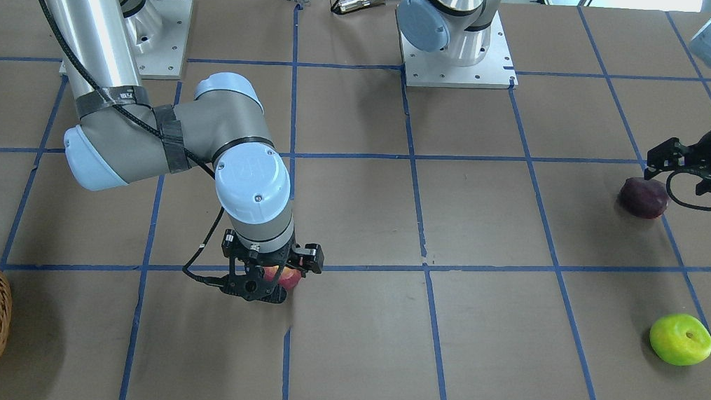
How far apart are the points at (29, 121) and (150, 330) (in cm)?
52.5
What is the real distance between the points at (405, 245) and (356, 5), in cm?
62.3
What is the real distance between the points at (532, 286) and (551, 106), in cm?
42.7
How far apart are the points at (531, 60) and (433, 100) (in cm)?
28.2
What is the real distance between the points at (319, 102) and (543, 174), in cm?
48.1
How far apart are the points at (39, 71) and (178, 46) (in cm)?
29.7
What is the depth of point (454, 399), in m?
0.76
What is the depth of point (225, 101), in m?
0.56
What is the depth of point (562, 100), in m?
1.08
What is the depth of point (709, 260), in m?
0.90
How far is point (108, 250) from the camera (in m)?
0.86
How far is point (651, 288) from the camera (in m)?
0.87
